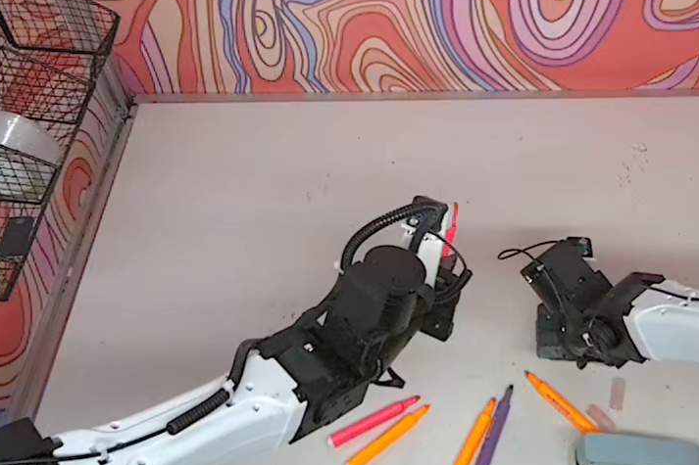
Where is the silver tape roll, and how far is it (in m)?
(9, 152), 0.711 m
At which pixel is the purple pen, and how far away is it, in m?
(487, 447), 0.848 m
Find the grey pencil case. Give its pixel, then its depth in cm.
(618, 457), 79.5 cm
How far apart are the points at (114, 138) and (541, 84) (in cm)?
74.5
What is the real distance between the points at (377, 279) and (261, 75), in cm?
72.6
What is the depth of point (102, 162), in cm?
119.7
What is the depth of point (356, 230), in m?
0.585
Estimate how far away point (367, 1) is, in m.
1.145
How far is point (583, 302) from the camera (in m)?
0.741
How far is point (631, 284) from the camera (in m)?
0.703
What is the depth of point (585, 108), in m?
1.233
